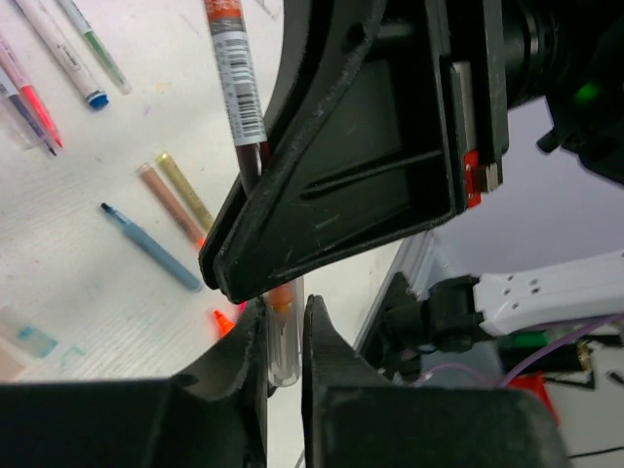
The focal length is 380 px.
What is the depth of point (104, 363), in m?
0.27
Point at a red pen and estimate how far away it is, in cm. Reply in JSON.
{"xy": [20, 82], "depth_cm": 26.5}
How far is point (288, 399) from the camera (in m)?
0.39
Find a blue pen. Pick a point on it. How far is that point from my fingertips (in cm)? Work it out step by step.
Where the fingertips would meet: pixel (297, 299), depth ≈ 14.8 cm
Blue pen: pixel (131, 229), depth ≈ 29.9 cm
Forward = object depth − fingertip depth = 29.9 − 14.8 = 15.1 cm
Right of the fingertips ≈ -14.0 cm
Down from the fingertips ≈ -3.0 cm
Total distance = √(forward² + right² + down²) = √(15.1² + (-14.0)² + (-3.0)²) = 20.8 cm
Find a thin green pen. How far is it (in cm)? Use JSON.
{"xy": [107, 58], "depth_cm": 32.5}
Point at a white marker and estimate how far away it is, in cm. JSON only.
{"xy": [37, 15], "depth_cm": 28.4}
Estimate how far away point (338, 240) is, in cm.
12.2
